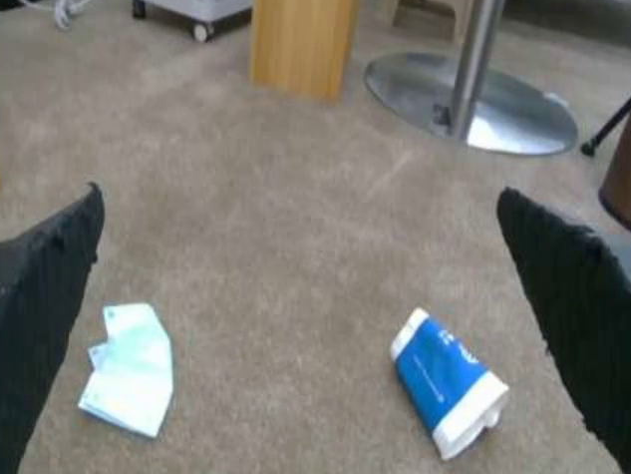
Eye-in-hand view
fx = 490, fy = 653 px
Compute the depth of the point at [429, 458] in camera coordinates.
I'd estimate 0.554m.
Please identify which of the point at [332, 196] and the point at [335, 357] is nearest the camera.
The point at [335, 357], by the look of it.
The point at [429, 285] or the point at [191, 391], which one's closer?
The point at [191, 391] is closest.
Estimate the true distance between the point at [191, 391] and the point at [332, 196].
They're about 0.438m apart.
